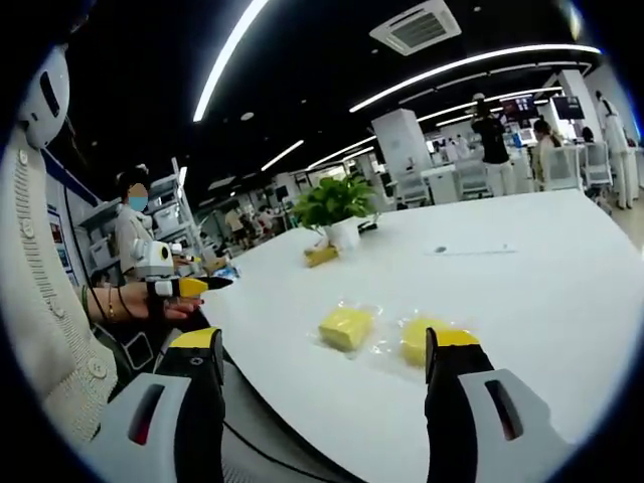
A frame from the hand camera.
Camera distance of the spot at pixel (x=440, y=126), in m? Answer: Maybe 5.06 metres.
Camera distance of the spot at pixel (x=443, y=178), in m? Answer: Maybe 2.75 metres.
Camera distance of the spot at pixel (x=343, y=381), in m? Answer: Maybe 0.28 metres.
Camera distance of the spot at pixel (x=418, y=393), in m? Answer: Maybe 0.21 metres.
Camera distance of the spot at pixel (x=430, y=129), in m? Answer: Maybe 5.24 metres.
